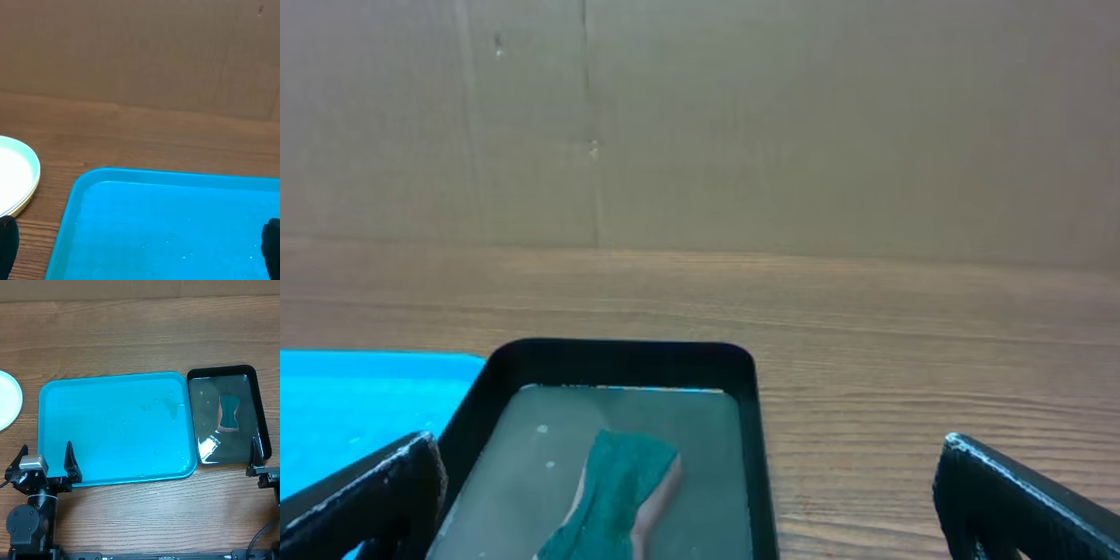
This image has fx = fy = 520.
The sponge at <615, 489>: nearer than 10 in to the end effector's fingertips?
Yes
